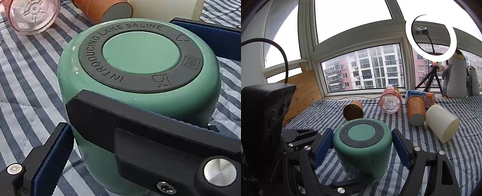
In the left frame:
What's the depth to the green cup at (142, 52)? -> 0.091m
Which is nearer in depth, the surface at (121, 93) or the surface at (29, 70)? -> The surface at (121, 93)
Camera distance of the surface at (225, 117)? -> 0.206m
